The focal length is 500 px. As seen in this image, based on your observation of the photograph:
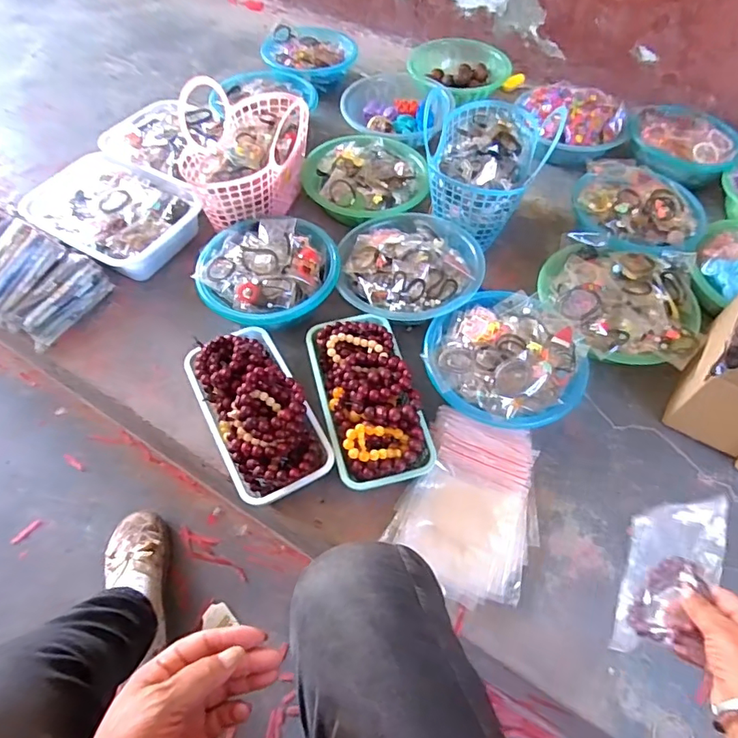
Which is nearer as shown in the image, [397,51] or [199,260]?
[199,260]

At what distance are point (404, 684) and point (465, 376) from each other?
423 millimetres

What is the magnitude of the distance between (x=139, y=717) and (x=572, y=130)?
112.0 cm

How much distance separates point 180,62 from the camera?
1.284 metres

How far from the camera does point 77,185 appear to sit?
2.886ft

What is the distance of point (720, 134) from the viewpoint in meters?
1.021

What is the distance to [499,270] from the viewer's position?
906 millimetres

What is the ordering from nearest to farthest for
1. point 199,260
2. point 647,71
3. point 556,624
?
point 556,624
point 199,260
point 647,71

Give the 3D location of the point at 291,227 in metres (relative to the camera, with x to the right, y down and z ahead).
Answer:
(-0.128, -0.233, 0.821)

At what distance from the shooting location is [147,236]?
83.7cm

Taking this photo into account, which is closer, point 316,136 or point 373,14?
point 316,136

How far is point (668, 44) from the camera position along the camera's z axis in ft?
3.537

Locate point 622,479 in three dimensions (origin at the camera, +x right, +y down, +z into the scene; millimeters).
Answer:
(354, 154, 696)

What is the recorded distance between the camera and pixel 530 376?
2.197 feet

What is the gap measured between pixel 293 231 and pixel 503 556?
57.6 cm

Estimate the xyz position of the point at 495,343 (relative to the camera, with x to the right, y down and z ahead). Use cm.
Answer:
(17.6, -3.5, 69.2)

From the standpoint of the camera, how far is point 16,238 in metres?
0.762

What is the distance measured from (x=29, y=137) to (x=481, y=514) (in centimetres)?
118.4

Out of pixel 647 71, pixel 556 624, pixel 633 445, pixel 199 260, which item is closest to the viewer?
pixel 556 624

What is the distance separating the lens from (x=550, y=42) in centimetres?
116.5

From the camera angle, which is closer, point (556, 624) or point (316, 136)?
point (556, 624)

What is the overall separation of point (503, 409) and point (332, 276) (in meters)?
0.330

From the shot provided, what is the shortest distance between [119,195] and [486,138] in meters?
0.646
